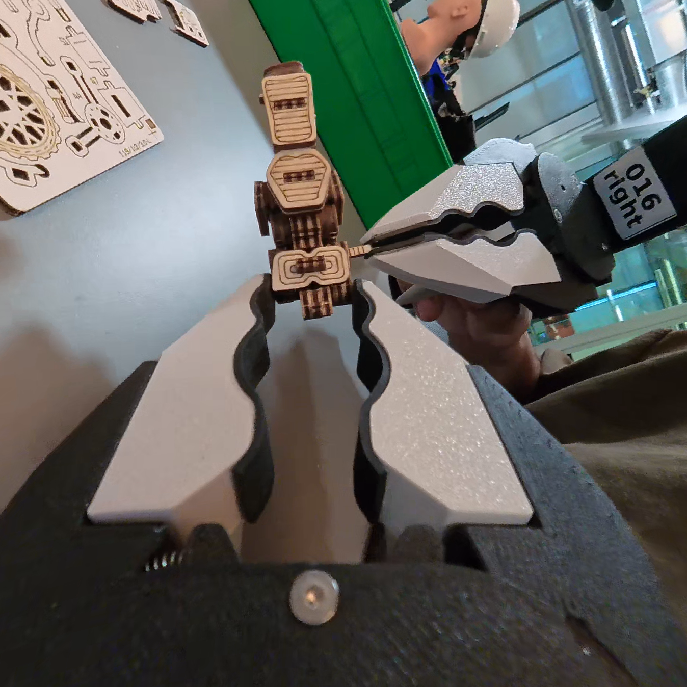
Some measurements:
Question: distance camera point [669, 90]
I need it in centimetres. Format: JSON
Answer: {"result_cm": 416}

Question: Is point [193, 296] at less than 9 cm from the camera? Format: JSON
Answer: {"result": false}

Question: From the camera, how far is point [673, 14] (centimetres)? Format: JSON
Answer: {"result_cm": 389}

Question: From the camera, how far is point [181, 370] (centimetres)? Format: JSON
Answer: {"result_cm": 9}

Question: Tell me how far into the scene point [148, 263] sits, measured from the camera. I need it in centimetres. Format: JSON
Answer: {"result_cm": 15}

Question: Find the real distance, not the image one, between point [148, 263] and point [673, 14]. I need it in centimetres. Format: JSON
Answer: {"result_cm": 582}

